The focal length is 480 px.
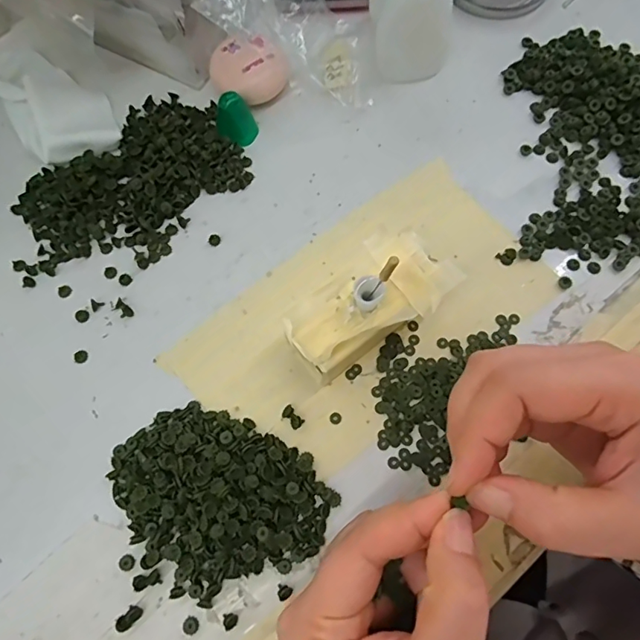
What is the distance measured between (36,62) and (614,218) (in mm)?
376

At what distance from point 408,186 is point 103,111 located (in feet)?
0.652

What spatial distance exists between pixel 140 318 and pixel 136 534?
4.39 inches

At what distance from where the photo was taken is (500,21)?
1.072 feet

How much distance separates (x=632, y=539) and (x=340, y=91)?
0.277 metres

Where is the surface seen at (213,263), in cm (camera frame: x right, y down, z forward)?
(-6.2, -3.3, 28.1)

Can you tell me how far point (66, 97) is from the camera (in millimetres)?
308

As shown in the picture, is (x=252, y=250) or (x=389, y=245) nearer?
(x=389, y=245)

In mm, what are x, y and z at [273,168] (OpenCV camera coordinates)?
(-29, -94, 300)

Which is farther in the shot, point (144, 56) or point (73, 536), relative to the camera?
point (144, 56)

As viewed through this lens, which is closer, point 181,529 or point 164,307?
point 181,529

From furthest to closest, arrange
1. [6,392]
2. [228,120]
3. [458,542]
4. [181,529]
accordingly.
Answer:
[228,120]
[6,392]
[181,529]
[458,542]

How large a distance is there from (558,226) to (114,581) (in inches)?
11.72

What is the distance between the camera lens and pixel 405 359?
0.260 metres

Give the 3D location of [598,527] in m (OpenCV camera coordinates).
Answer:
(0.091, 0.068, 0.159)

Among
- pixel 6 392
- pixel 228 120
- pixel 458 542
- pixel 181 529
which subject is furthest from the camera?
pixel 228 120

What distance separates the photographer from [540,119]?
0.303 meters

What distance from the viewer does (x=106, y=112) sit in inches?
12.15

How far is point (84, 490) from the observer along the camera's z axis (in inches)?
9.59

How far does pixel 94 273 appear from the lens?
280 mm

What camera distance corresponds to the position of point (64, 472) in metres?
0.246

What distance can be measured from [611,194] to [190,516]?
292 millimetres

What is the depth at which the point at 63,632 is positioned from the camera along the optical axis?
0.738 feet
